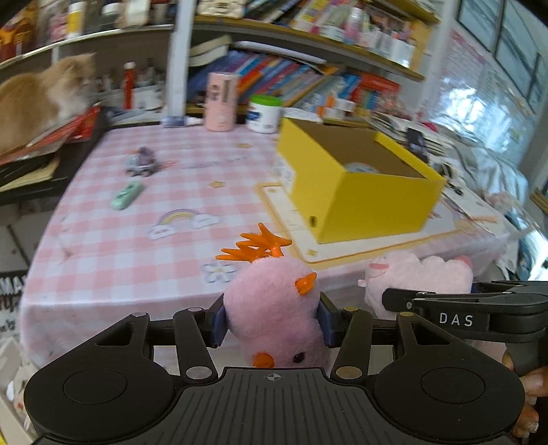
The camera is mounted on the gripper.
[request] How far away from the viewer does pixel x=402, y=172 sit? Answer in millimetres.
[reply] Pixel x=402, y=172 sits about 465 mm away.
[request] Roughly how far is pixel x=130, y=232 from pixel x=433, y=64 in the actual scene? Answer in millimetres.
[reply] Around 1181 mm, point to point.
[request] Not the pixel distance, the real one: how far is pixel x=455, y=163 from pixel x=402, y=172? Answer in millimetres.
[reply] Best guess: 505 mm.
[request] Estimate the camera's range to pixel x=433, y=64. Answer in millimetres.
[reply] 728 mm.
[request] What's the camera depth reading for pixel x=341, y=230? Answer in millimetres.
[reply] Close to 358 mm.
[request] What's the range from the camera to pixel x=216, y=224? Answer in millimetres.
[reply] I'd say 354 mm.
